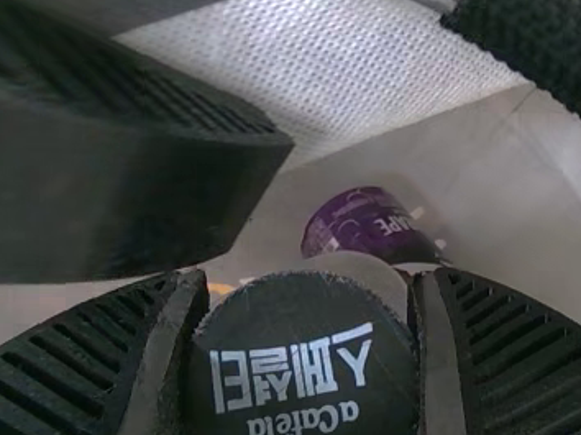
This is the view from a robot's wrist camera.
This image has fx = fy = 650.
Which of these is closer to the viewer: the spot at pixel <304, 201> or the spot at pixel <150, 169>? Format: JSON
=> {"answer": "spot at pixel <150, 169>"}
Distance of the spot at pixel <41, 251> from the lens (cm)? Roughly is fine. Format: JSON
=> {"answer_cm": 8}
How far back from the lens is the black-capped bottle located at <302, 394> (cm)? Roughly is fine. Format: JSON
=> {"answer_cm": 10}
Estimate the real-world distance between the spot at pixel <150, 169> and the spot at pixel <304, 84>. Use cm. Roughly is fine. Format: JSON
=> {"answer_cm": 4}
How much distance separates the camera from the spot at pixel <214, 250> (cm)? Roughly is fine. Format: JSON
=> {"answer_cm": 10}
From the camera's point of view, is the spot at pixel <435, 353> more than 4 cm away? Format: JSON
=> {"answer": true}
